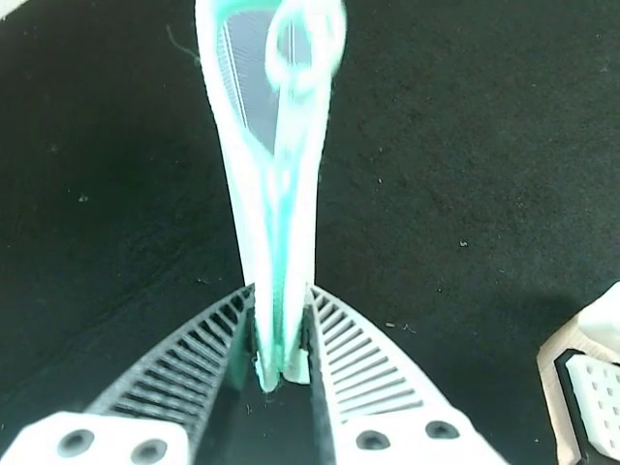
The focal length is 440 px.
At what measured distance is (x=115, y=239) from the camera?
1.093 feet

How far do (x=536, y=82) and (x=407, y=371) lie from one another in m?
0.316

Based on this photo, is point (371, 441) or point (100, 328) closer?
point (371, 441)

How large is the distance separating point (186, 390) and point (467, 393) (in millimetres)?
237

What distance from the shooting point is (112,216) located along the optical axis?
0.338 meters

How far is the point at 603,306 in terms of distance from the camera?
25.2 centimetres

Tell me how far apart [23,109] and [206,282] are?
0.745 ft

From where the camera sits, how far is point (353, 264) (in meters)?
0.311

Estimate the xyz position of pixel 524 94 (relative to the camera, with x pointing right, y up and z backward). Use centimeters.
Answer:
(16.2, 10.6, -33.2)

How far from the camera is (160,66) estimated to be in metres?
0.372

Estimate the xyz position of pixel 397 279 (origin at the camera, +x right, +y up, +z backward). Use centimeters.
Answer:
(6.1, -3.2, -30.5)

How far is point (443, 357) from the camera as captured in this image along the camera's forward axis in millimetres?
288

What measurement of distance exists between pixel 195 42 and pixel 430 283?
279 mm

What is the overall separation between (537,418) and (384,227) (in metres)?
0.155

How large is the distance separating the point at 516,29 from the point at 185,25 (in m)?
0.275

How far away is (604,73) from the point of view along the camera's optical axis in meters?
0.330

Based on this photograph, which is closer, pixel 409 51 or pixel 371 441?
pixel 371 441

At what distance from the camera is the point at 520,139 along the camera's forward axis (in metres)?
0.323

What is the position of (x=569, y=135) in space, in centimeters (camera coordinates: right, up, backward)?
(18.8, 7.2, -31.9)

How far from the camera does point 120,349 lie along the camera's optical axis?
0.313 m
